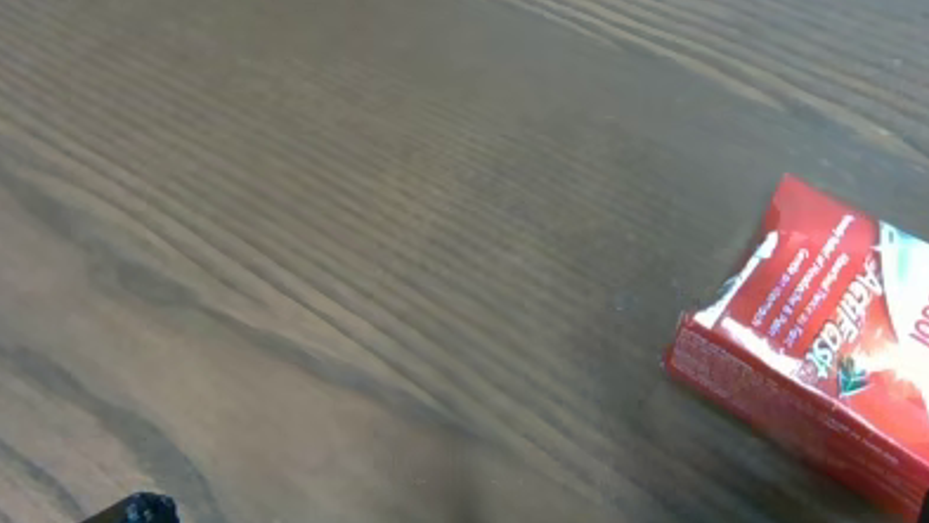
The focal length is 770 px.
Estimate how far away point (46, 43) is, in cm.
33.4
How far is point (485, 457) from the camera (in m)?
0.219
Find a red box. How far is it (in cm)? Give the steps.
Position in the image: (859, 344)
Edges: (801, 457), (911, 237)
Span in the image = sqrt((911 - 801)**2 + (457 - 237)**2) = 246 px
Actual span ~ 7.0 cm
Depth = focal length * actual span / span in the image = 770 * 7.0 / 246 = 21.9 cm
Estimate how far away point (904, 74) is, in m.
0.323
